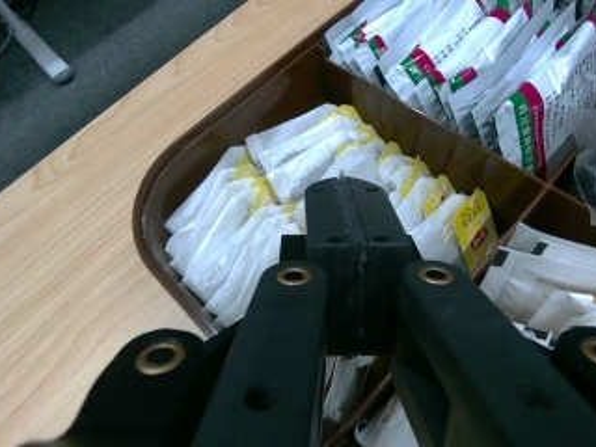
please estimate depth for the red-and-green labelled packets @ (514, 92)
6.1 inches
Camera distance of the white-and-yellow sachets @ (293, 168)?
7.7 inches
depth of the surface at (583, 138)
5.7 inches
